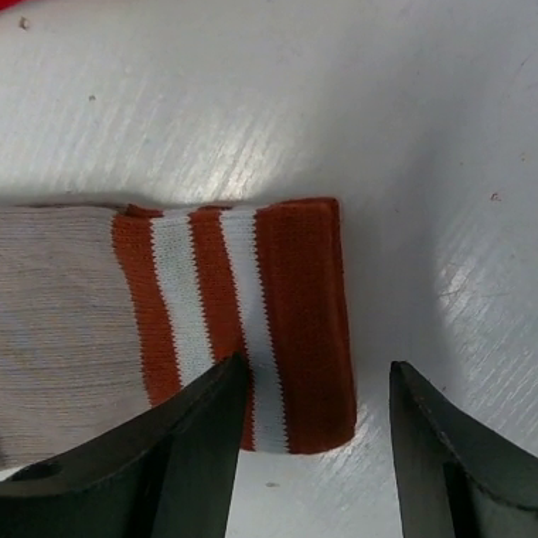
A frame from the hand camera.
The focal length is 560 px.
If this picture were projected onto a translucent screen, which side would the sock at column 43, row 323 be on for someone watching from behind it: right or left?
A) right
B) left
A
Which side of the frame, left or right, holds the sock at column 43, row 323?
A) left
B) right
A
